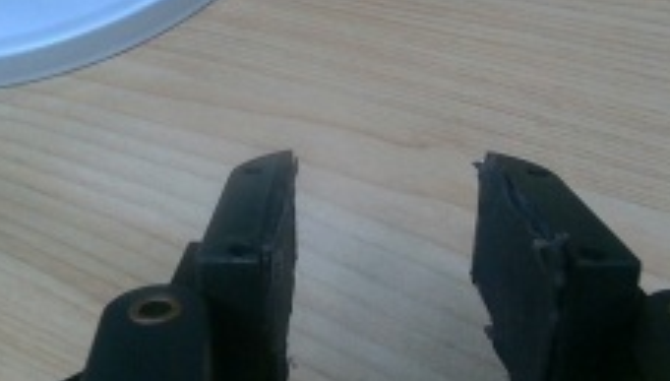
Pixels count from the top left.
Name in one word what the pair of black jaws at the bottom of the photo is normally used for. Grasping
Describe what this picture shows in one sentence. Two black gripper jaws are held apart above a light wood-grain surface, with part of a pale, round-edged object in the top left corner.
Which sits in front relative to the camera, the tabletop at (615, 4) or the spot at (293, 338)? the spot at (293, 338)
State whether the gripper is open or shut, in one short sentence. The gripper is open.
